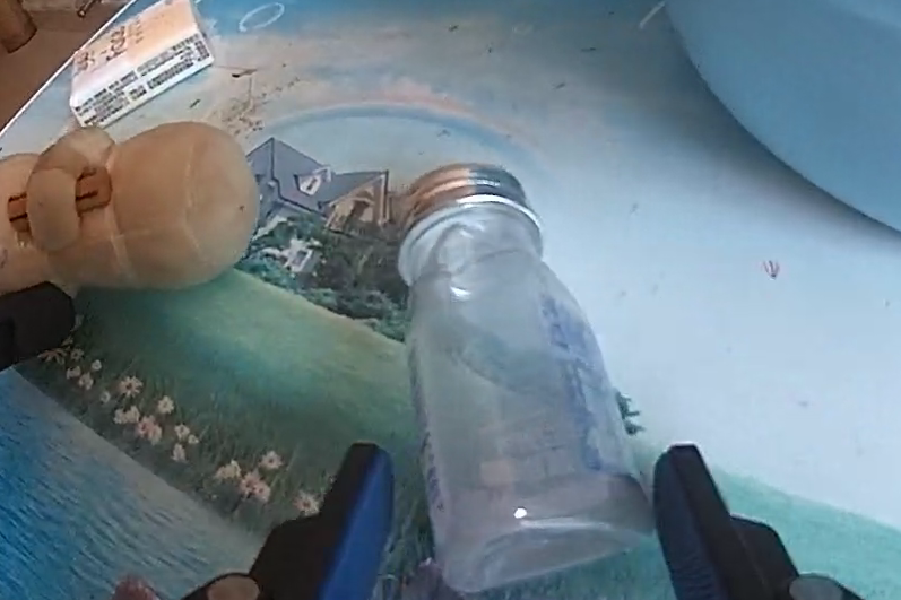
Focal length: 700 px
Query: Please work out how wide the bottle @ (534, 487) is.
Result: around 1.4 inches
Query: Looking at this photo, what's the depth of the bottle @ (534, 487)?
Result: around 4.1 inches
